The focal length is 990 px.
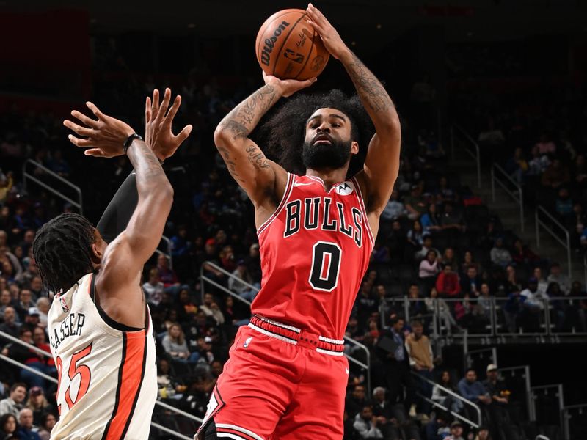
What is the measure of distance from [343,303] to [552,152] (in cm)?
1552

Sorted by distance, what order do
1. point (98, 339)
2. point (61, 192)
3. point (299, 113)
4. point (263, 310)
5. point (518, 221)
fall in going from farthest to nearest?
point (518, 221), point (61, 192), point (299, 113), point (263, 310), point (98, 339)

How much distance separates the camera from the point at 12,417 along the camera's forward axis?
8773mm

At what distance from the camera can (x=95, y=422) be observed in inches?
141

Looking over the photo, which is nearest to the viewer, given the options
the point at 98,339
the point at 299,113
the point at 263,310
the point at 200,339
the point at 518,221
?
the point at 98,339

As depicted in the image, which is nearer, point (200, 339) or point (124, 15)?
point (200, 339)

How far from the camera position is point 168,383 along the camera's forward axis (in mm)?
11055

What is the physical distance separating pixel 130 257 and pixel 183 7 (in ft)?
56.3

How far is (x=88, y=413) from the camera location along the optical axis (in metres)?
3.58

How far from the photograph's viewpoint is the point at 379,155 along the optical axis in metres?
5.00

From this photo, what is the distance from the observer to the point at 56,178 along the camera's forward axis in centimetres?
1587

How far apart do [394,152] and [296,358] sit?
1182mm

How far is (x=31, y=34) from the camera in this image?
19297 mm

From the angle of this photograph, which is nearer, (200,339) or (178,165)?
(200,339)

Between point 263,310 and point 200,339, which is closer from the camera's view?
point 263,310

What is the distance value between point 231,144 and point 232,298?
927cm

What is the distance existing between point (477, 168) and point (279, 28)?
16.3 m

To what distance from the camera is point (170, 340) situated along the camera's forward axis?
11758 mm

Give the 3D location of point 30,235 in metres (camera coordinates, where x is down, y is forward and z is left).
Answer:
(0.20, 12.70, 3.39)

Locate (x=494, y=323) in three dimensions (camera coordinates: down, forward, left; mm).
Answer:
(1554, 14859, -3025)

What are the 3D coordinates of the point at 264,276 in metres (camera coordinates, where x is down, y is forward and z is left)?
(0.27, 4.76, 0.14)

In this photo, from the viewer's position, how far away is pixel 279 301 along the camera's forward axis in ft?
15.3

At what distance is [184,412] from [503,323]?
20.5 feet
